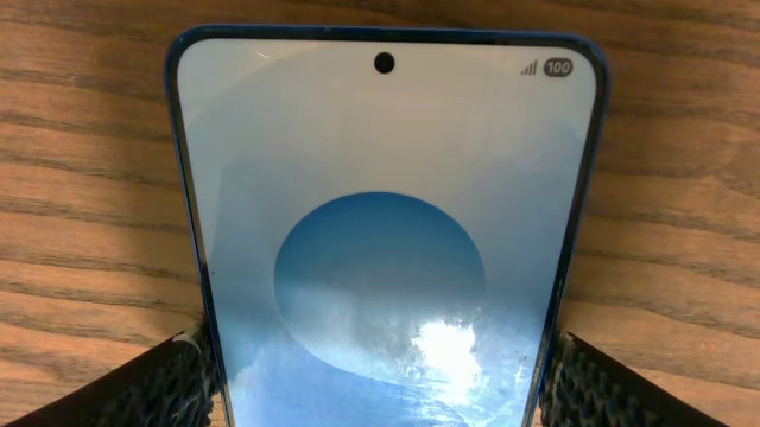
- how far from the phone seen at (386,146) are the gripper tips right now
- Approx. 5.2 cm.
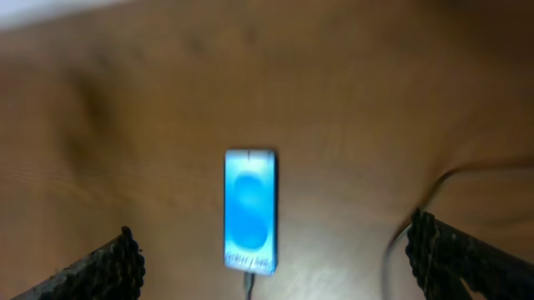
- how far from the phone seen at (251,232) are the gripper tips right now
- Approx. 27.8 cm.
